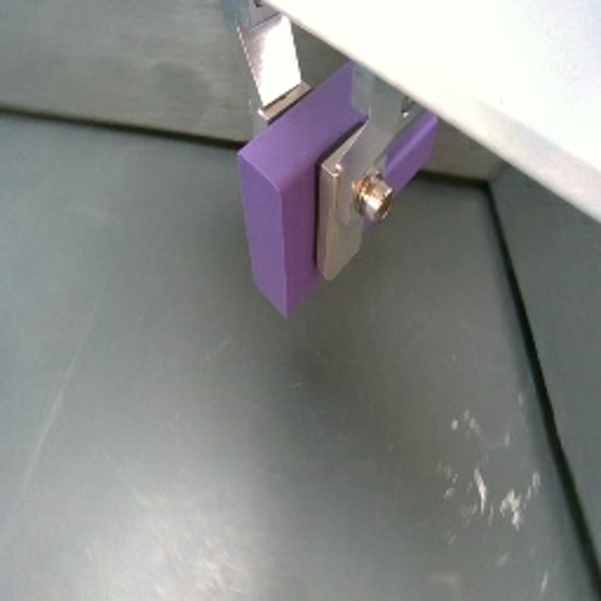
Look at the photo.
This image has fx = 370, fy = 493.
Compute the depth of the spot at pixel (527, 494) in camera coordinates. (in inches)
6.8 inches
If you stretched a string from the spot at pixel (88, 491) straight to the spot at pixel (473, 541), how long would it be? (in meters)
0.171 meters
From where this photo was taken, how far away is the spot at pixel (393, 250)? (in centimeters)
24.5 centimeters
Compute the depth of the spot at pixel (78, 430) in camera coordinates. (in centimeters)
17.2 centimeters
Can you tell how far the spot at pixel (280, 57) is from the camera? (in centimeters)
12.7 centimeters
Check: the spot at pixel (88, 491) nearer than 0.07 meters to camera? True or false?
False
